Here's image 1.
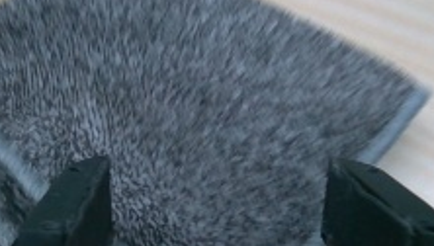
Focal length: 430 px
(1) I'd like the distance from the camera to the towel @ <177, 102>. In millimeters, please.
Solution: 159
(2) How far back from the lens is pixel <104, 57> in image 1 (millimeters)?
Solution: 167
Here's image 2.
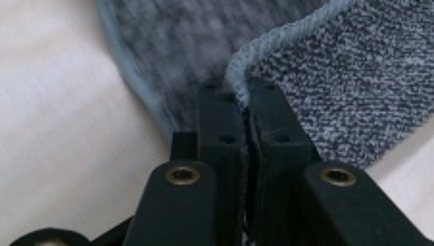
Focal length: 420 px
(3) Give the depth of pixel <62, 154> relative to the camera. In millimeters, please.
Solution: 125
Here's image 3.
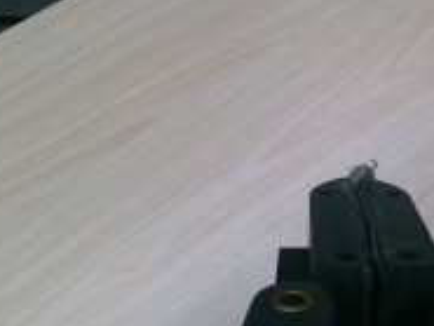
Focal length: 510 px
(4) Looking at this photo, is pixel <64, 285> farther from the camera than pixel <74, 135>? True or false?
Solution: false
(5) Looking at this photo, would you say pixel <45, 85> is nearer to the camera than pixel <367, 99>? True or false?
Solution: false
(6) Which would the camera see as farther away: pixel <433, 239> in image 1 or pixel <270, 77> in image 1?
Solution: pixel <270, 77> in image 1
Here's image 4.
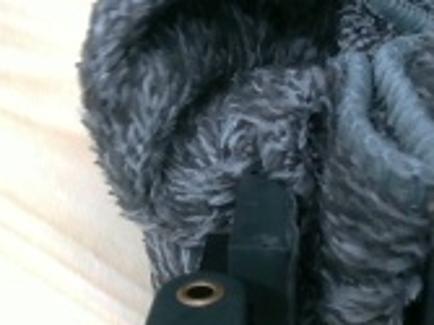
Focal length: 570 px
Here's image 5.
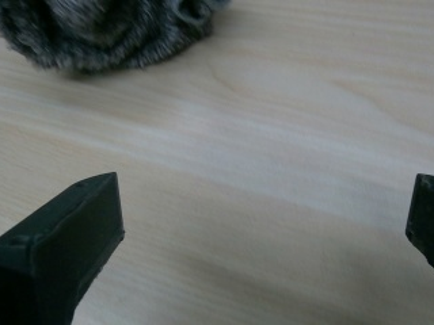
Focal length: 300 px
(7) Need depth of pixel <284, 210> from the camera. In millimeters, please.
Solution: 123
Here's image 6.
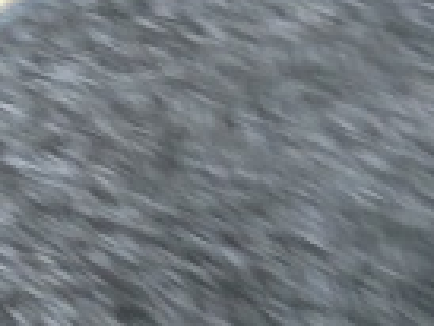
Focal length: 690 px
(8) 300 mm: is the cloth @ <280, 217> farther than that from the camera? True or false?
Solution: false
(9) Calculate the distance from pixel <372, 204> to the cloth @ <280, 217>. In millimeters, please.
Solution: 20
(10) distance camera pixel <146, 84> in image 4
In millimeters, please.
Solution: 95
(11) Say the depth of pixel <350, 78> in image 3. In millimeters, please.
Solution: 252
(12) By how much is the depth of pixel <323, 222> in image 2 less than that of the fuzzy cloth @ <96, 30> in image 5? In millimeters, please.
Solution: 81
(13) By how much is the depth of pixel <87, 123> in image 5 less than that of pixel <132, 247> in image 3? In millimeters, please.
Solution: 75
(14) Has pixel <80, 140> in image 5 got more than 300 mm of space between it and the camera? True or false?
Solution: false
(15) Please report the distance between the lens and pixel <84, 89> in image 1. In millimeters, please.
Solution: 159
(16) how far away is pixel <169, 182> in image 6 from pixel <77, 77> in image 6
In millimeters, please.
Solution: 36
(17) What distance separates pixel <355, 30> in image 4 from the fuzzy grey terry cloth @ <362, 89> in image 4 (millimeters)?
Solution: 24
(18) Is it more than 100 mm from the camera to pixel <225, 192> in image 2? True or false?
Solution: false
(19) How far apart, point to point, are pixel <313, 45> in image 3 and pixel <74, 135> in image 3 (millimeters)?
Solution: 131
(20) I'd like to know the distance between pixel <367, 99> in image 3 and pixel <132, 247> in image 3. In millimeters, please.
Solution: 130
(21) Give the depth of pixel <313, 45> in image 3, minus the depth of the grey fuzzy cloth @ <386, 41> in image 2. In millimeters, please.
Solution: 128
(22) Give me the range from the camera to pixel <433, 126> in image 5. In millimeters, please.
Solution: 129
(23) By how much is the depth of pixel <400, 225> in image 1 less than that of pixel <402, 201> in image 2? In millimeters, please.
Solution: 67
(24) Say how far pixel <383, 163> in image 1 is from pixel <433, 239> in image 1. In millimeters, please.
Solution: 98
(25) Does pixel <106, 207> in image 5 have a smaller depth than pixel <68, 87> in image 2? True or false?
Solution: true
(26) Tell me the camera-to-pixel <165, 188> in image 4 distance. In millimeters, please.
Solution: 97
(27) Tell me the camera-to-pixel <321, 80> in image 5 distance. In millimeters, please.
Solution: 150
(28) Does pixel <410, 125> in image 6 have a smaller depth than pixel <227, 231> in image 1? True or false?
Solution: false
